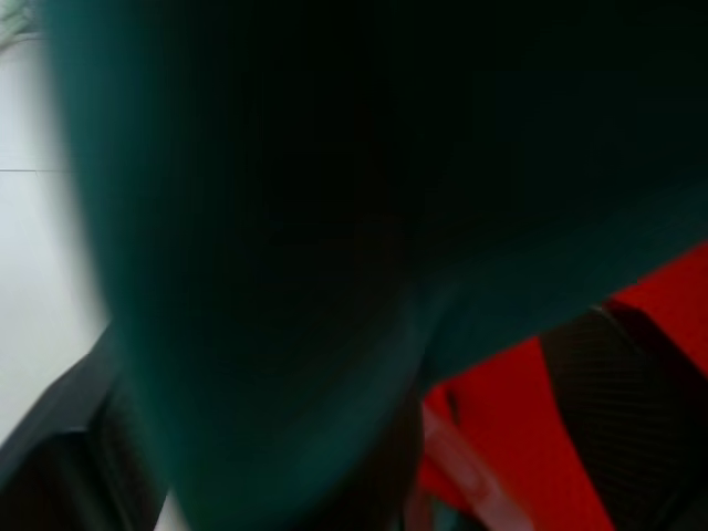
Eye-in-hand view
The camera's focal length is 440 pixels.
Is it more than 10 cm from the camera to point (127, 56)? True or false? false
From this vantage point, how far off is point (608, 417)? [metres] 0.073 m
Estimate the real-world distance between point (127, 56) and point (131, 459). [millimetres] 52 mm
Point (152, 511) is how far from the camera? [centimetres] 7.1 cm
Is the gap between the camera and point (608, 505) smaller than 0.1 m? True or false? true
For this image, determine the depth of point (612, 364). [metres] 0.072 m
